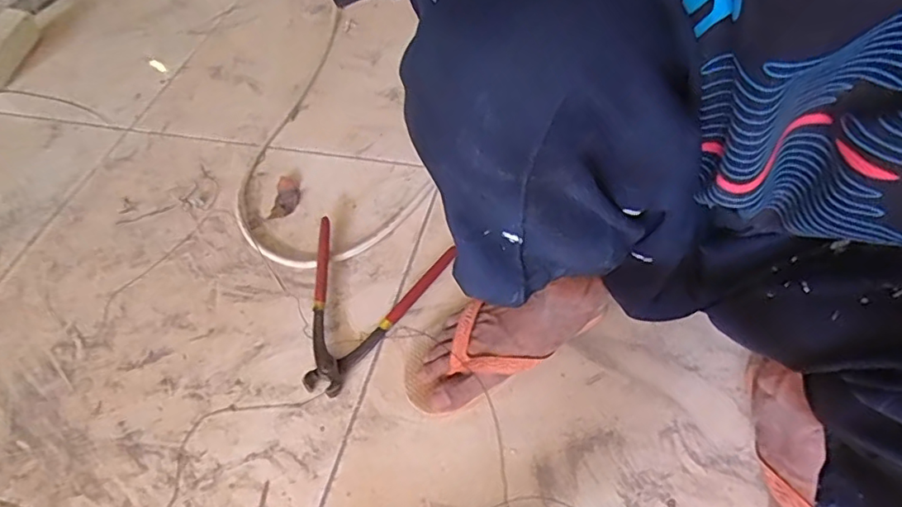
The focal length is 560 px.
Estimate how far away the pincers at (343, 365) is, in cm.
62.0
